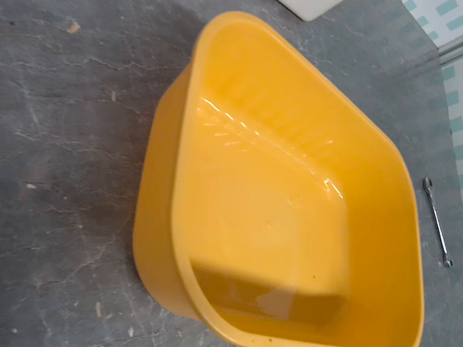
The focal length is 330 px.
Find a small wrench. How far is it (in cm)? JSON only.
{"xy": [427, 182], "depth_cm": 49.8}
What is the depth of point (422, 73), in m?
0.590
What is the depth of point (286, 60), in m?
0.196
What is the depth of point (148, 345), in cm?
18.1
